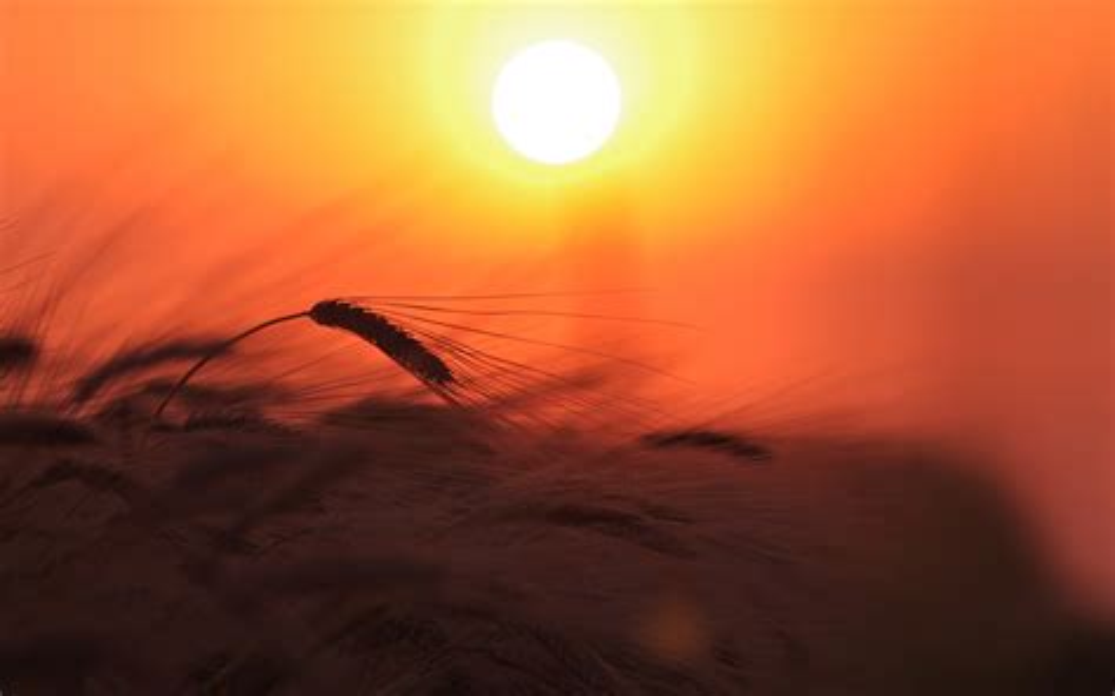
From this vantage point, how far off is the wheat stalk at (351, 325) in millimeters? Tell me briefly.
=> It's roughly 840 mm from the lens.
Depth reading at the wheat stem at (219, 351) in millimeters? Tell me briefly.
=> Roughly 833 mm.
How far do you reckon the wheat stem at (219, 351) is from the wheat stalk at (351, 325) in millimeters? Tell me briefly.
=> Best guess: 65 mm.
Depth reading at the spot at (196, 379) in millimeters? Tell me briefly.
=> About 836 mm from the camera.
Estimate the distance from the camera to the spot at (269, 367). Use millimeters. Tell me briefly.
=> The camera is 840 mm from the spot at (269, 367).
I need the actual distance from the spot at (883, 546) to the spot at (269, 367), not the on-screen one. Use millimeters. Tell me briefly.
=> roughly 306 mm
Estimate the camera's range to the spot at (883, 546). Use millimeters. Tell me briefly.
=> Somewhere near 777 mm.
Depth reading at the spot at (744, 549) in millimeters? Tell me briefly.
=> Maybe 795 mm.
